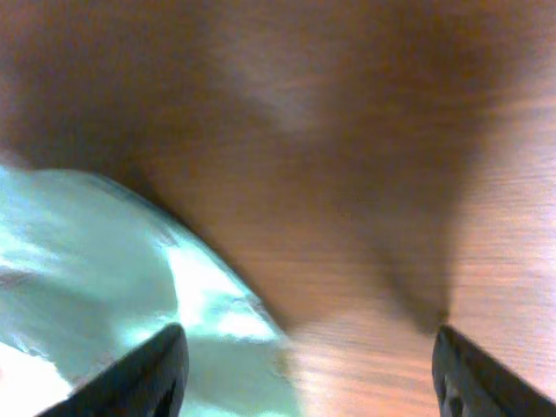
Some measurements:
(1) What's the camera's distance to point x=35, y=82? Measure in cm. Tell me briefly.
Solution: 10.5 cm or so.
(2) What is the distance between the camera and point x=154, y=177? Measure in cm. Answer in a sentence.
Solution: It's 10.7 cm away.
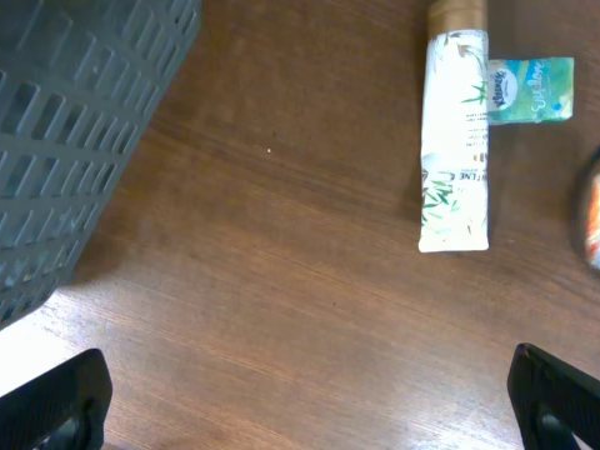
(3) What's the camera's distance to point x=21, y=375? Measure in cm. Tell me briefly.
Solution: 39.6 cm or so.
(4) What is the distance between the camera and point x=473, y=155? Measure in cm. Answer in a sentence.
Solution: It's 33.0 cm away.
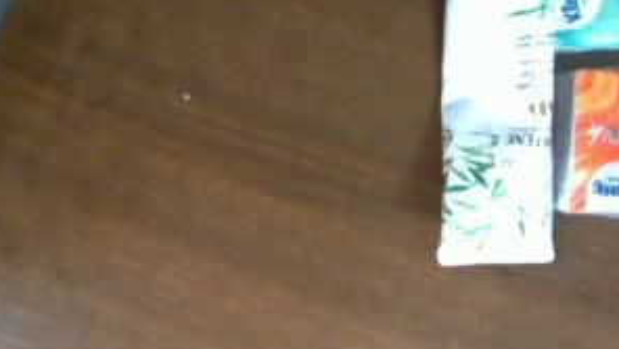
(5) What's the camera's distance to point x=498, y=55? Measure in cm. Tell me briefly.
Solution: 34.7 cm or so.
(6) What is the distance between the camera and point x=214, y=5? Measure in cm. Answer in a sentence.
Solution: It's 37.7 cm away.
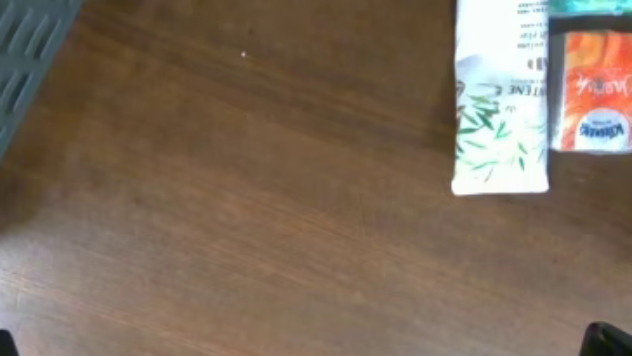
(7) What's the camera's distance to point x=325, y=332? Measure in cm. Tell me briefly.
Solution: 38.9 cm or so.
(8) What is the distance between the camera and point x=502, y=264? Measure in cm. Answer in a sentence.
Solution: It's 38.6 cm away.
